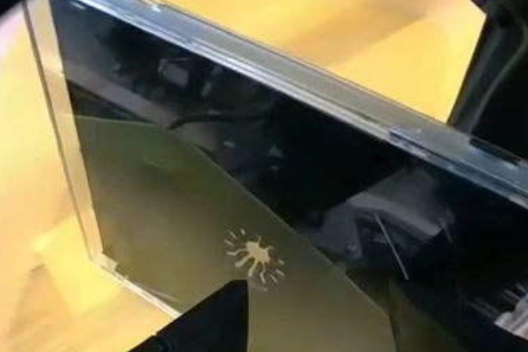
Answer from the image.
[INFO] left or right from the fingertips to the case at (256,174): left
[INFO] up/down move to align with the case at (256,174) (tool frame): up by 2.9 cm
[INFO] the case at (256,174) depth along approach from fingertips: 0.9 cm
